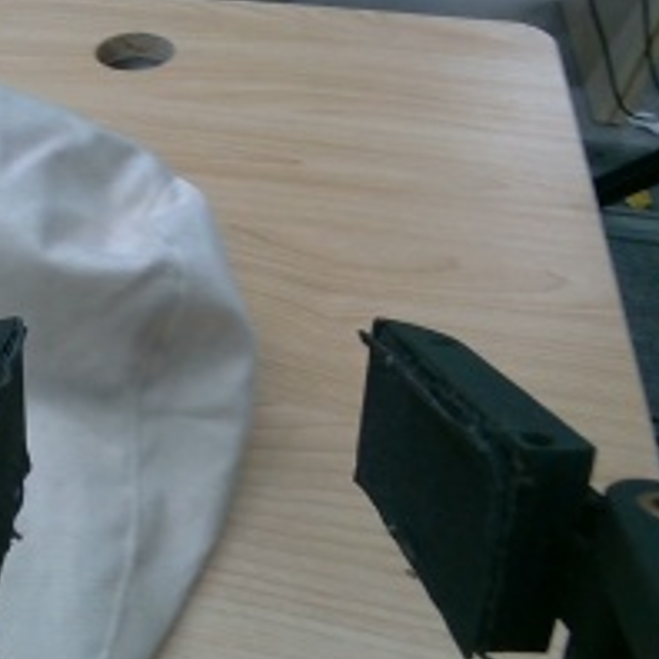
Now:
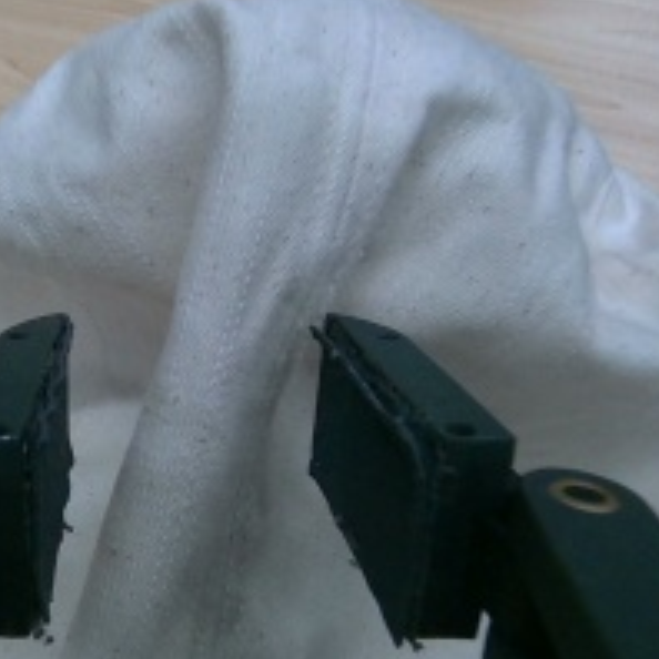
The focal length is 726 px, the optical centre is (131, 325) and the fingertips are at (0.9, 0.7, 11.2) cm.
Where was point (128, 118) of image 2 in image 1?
out of view
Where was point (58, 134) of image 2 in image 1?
out of view
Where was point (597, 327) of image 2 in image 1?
[51, 247]
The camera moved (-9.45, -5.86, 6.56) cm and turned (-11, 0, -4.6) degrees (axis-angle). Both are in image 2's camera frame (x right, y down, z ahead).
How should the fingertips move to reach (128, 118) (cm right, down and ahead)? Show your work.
Match in image 1: out of view, so can't triangulate
Depth ≈ 12.3 cm
Right of the camera = (x − centre x) × depth / focal length = (128 − 131) × 12.3 / 726 = -0.1 cm
Down from the camera = (y − centre y) × depth / focal length = (118 − 325) × 12.3 / 726 = -3.5 cm
From the fingertips = (right, down, depth) − fingertips = (-0.1, -3.5, 12.3) − (0.9, 0.7, 11.2) = (-1.0, -4.2, 1.1) cm
Would closing now pinch that exact spot? no
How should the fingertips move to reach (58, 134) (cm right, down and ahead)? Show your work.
Match in image 1: out of view, so can't triangulate
Depth ≈ 13.3 cm
Right of the camera = (x − centre x) × depth / focal length = (58 − 131) × 13.3 / 726 = -1.3 cm
Down from the camera = (y − centre y) × depth / focal length = (134 − 325) × 13.3 / 726 = -3.5 cm
From the fingertips = (right, down, depth) − fingertips = (-1.3, -3.5, 13.3) − (0.9, 0.7, 11.2) = (-2.2, -4.2, 2.1) cm
Would closing now pinch that exact spot? no
